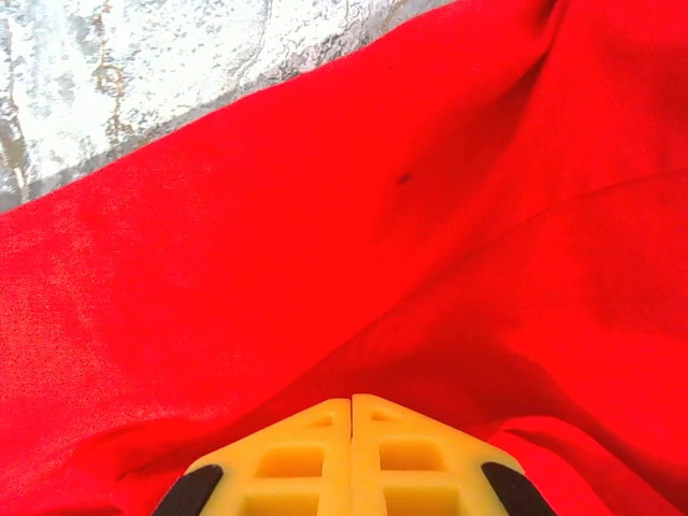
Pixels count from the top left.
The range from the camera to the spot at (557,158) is 0.100 meters.
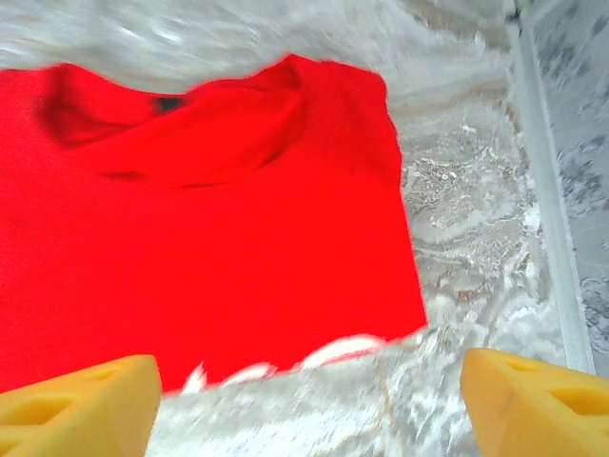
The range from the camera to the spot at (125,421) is 0.079 meters.
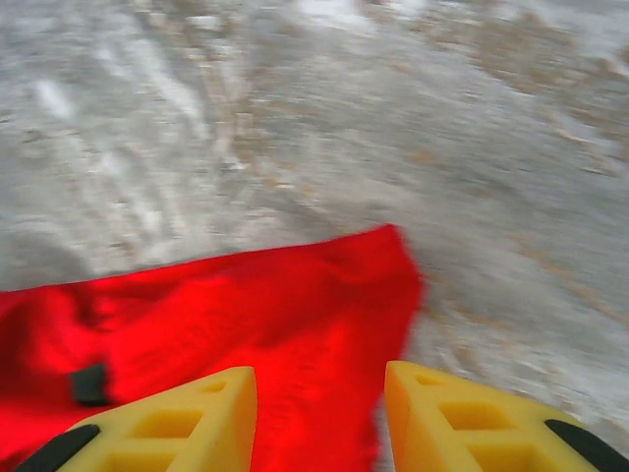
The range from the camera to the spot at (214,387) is 0.080 meters.
